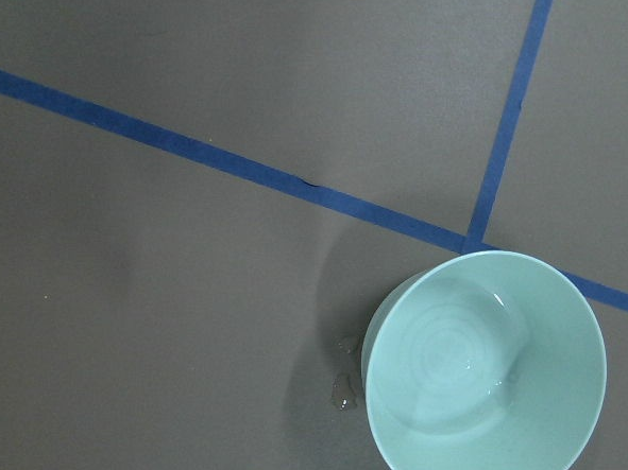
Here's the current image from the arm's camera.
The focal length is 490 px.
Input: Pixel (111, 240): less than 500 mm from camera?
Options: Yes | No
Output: Yes
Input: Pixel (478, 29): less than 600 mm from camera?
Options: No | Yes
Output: Yes
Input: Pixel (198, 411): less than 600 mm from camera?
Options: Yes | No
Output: Yes
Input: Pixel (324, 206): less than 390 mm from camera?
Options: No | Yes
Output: Yes
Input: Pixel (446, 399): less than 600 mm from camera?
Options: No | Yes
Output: Yes
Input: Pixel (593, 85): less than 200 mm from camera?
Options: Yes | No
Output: No
